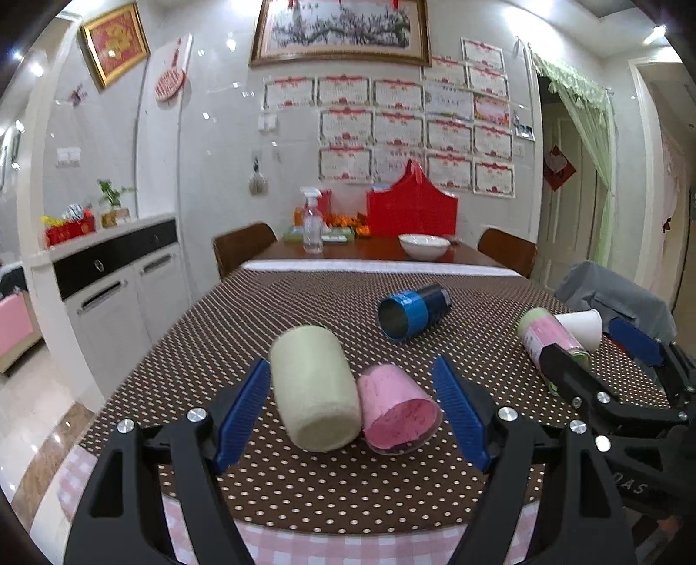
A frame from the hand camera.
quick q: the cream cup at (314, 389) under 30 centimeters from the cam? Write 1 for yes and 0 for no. 1
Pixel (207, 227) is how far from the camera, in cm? About 134.1 centimeters.
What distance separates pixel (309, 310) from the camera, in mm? Close to 479 millimeters.
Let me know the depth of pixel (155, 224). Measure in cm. 110.3 centimeters or so.
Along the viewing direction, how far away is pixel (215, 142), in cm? That's 117.1 centimeters.
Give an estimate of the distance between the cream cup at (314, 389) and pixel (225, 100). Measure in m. 1.572 meters or so.
